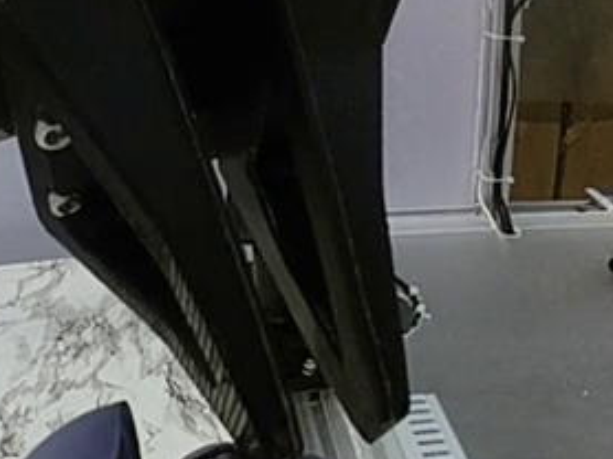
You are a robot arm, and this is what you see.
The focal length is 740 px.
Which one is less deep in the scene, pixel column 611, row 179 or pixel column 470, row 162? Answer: That would be pixel column 470, row 162.
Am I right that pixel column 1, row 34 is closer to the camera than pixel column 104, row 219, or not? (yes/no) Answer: Yes.
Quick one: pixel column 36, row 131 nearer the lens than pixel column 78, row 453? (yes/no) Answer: No.
